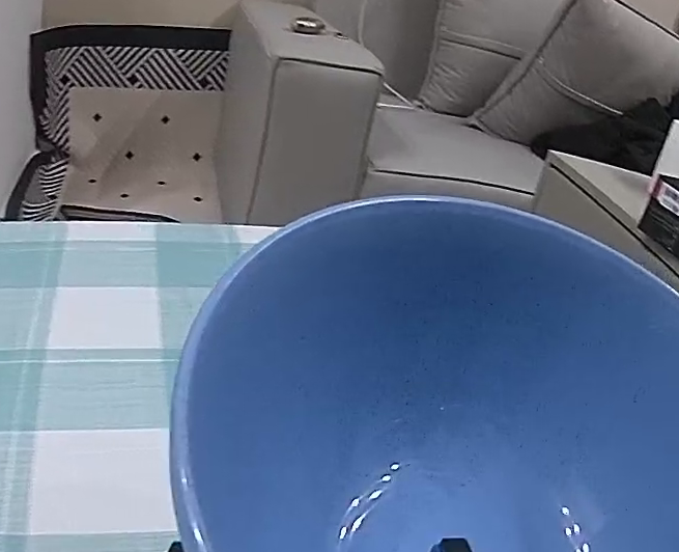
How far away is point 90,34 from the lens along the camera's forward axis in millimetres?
1524

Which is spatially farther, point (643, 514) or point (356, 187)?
point (356, 187)

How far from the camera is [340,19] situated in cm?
154.8

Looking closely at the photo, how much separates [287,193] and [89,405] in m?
0.775

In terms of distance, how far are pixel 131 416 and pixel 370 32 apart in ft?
4.701

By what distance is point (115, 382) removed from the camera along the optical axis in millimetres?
372

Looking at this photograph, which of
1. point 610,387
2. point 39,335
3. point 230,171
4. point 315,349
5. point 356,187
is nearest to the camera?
point 315,349

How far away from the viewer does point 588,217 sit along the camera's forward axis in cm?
83.5

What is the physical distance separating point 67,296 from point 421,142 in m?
0.952

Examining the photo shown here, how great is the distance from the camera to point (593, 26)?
47.49 inches

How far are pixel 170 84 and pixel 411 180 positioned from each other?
882 mm

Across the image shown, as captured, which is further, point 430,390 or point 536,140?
point 536,140

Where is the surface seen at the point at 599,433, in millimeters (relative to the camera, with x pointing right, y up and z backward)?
(85, -48, -190)

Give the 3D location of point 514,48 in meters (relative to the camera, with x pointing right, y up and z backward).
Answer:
(0.425, 0.572, -1.460)

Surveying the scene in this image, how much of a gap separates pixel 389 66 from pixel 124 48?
0.700m

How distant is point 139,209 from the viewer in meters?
1.569

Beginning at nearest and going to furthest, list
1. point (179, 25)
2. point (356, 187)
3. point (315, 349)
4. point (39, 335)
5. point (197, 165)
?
point (315, 349)
point (39, 335)
point (356, 187)
point (179, 25)
point (197, 165)

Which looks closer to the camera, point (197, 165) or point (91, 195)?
point (91, 195)

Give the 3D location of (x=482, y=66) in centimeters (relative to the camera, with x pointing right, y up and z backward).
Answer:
(34.7, 52.3, -148.5)

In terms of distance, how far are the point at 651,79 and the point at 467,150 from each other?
1.660ft

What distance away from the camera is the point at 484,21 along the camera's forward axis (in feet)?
4.727

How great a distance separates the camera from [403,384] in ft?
0.627

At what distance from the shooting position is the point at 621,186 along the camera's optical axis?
2.858 feet
